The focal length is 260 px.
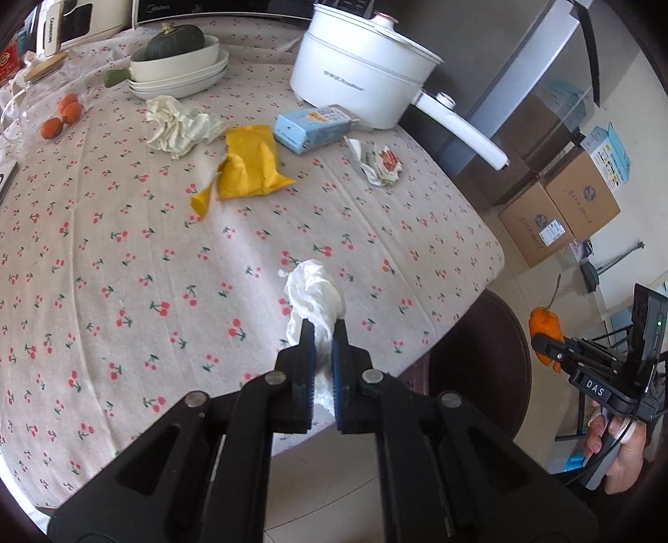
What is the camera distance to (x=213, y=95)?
30.9 cm

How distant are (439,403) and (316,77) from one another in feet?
1.351

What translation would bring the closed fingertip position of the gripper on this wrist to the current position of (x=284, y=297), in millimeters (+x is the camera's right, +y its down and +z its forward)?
(-29, -9, 66)

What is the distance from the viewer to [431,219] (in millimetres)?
319

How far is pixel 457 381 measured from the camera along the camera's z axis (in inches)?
17.36

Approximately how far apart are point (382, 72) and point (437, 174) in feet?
0.660

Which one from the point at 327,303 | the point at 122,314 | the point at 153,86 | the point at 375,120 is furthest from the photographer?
the point at 375,120

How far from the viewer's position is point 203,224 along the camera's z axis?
21.8 cm

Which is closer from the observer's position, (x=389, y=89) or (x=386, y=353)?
(x=386, y=353)

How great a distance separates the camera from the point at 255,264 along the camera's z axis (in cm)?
20.6

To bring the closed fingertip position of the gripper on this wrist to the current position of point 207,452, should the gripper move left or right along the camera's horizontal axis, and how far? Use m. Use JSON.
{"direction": "left", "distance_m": 0.032}

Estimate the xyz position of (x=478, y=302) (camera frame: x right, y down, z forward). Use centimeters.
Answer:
(24.6, 6.2, 35.0)

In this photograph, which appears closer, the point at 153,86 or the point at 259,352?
the point at 259,352

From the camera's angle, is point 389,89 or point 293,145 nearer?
point 293,145

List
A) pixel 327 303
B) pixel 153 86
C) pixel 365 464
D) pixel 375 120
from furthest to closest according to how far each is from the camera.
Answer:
pixel 365 464 > pixel 375 120 > pixel 153 86 > pixel 327 303

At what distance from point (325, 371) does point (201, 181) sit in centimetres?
22.4

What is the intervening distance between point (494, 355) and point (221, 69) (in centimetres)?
66.6

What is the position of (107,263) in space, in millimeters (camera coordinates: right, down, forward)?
(-189, 0, 167)

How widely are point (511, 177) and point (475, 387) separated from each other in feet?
3.226

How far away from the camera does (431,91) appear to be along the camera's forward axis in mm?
473

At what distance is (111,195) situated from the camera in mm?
193

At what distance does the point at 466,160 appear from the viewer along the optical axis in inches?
18.51

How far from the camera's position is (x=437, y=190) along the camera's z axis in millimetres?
368

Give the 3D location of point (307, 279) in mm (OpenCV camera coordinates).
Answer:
(-9, 9, 140)

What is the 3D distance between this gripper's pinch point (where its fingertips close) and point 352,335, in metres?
0.076

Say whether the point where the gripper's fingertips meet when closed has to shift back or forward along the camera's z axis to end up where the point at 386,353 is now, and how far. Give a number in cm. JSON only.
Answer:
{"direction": "forward", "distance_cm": 6.9}

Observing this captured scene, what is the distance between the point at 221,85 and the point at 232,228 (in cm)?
30.4
